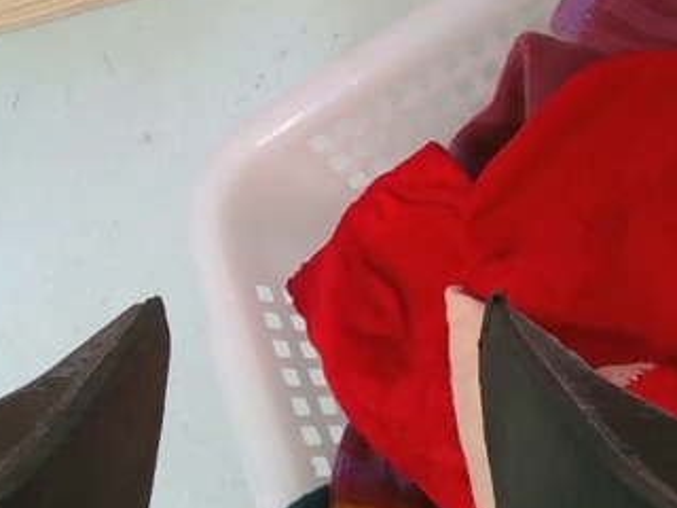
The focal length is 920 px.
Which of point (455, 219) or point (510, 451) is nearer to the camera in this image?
point (510, 451)

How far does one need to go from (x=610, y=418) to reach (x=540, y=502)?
0.02m

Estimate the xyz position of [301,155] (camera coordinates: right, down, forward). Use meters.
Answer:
(-0.013, -0.035, 0.320)

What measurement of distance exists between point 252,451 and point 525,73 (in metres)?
0.15

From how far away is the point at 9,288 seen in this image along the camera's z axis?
492 millimetres

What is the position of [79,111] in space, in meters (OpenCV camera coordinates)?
(-0.143, -0.079, 0.500)

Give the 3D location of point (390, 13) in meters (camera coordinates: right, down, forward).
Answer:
(0.024, -0.113, 0.426)

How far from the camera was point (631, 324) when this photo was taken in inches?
8.46

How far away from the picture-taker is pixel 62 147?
50.0 cm

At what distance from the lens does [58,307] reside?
1.555 ft

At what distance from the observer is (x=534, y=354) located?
4.60 inches

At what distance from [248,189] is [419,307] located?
0.08 m

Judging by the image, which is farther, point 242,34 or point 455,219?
point 242,34

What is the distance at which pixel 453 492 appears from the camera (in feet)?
0.84

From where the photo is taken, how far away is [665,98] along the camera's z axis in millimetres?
227

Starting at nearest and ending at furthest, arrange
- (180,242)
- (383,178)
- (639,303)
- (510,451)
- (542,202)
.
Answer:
(510,451) < (639,303) < (542,202) < (383,178) < (180,242)

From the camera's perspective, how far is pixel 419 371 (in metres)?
0.26

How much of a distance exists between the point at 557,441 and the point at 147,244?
0.38 metres

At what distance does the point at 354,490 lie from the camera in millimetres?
276

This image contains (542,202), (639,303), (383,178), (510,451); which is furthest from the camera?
(383,178)

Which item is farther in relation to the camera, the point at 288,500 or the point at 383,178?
the point at 383,178

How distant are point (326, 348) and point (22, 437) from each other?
0.20 m

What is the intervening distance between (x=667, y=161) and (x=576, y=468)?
0.480ft
